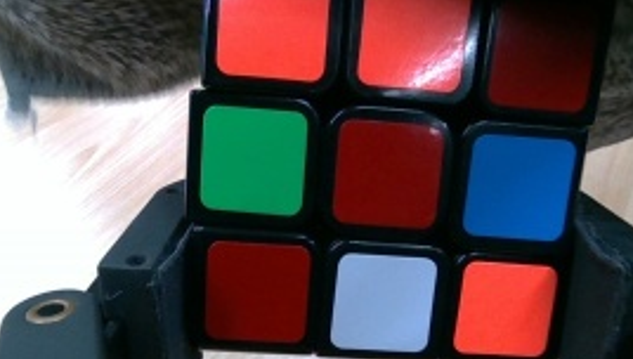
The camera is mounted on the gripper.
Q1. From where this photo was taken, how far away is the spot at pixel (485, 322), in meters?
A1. approximately 0.082 metres

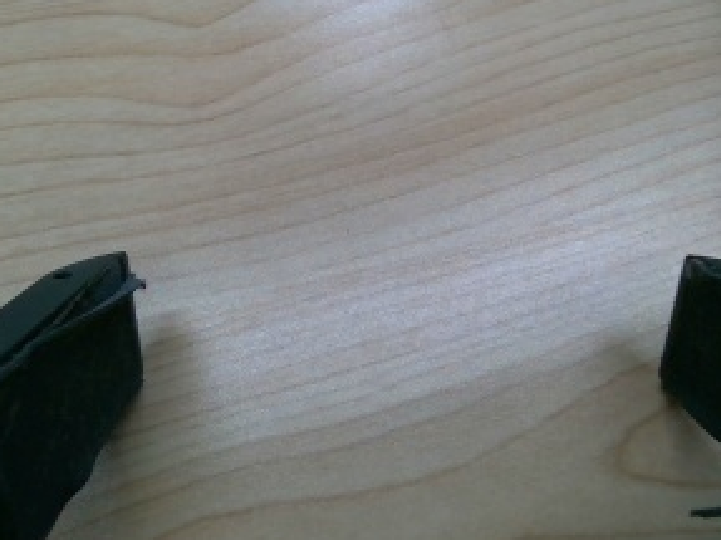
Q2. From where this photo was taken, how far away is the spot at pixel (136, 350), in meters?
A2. approximately 0.088 metres

